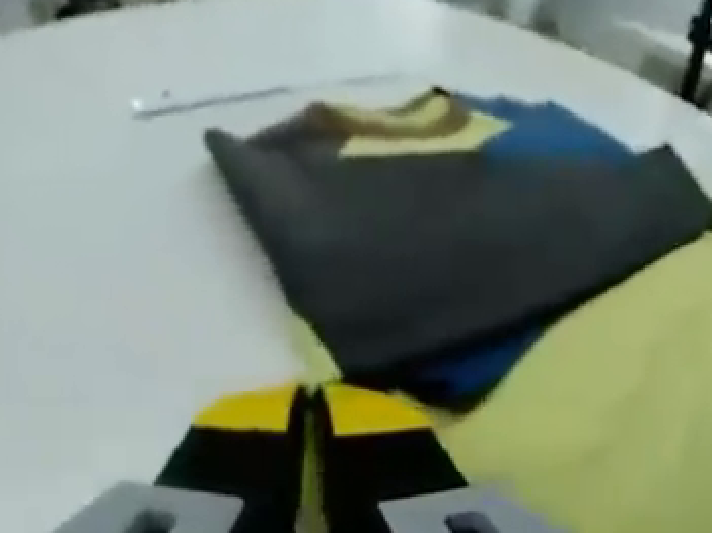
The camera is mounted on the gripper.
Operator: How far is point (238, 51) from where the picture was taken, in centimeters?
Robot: Estimated at 41.2 centimeters.
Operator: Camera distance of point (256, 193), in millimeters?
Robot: Depth: 195 millimeters.
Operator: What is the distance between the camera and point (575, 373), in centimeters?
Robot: It's about 14.5 centimeters away.
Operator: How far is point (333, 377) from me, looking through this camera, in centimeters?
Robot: 13.5 centimeters.
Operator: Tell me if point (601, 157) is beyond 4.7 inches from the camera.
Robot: yep
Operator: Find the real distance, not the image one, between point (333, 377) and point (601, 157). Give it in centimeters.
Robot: Best guess: 26.7 centimeters.
